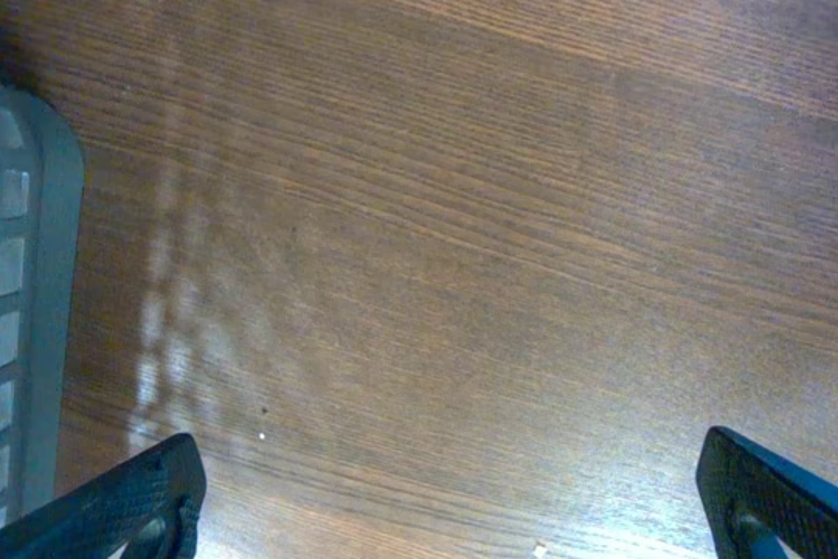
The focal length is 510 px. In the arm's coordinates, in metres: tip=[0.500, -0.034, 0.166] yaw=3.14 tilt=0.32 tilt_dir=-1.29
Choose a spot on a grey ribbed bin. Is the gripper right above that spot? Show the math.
Grey ribbed bin: at (20, 165)
Going straight down, the gripper lands at: (483, 295)
Error right in the picture ≈ -0.208 m
Error up in the picture ≈ 0.064 m
Picture right, in the arm's axes = (cos(yaw), sin(yaw)) = (cos(3.14), sin(3.14)) = (-1.000, 0.002)
Picture up, in the arm's axes = (-sin(yaw), cos(yaw)) = (-0.002, -1.000)
Move = error right × picture right + error up × picture up = -0.208 × (-1.000, 0.002) + 0.064 × (-0.002, -1.000) = (0.208, -0.064) m
Goal = tip + move = (0.500, -0.034) + (0.208, -0.064) = (0.708, -0.098) m
Length of the move = √(0.208² + (-0.064)²) = 0.218 m
Lined up (within 0.02 m)? 0.218 ≥ 0.02, so no
